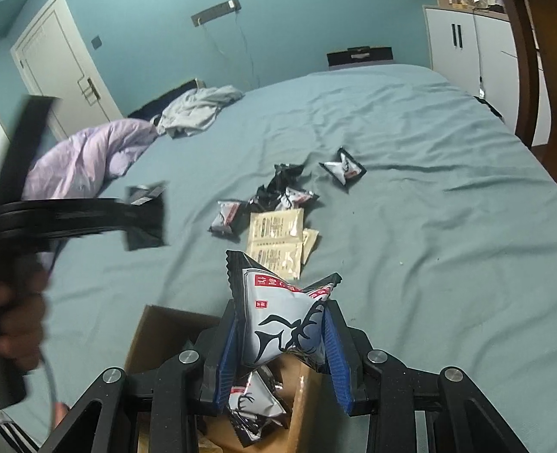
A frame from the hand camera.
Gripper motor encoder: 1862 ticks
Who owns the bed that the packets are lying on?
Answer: The photo can't show who owns the bed.
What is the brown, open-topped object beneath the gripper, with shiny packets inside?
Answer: It is an open box.
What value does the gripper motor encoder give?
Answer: 1862 ticks
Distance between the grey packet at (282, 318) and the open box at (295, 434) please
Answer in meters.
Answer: about 0.106 m
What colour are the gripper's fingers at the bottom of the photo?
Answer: Black
